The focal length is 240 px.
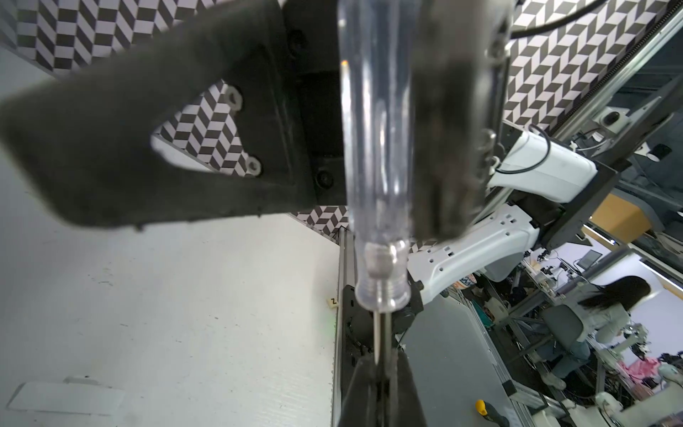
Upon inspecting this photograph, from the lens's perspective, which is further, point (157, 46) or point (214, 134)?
point (214, 134)

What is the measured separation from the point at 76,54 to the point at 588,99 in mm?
978

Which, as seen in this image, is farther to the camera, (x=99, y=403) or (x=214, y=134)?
(x=214, y=134)

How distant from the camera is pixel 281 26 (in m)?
0.078

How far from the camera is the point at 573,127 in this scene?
521mm

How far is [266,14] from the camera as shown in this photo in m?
0.074

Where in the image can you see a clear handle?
[377, 147]

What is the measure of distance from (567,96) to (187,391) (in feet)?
2.620

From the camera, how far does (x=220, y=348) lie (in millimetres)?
272

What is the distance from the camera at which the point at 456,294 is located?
2.655 ft

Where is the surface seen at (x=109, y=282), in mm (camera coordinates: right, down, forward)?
(-257, 56, 247)

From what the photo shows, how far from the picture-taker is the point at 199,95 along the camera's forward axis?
6.2cm

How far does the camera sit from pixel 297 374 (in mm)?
308

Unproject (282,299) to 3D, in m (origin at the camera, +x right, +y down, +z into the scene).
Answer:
(-0.113, 0.110, 0.369)

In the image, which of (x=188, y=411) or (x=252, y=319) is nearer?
(x=188, y=411)

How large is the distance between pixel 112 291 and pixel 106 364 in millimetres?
69

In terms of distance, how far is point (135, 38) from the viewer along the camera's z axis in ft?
1.333

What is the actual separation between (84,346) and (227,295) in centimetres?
12.9
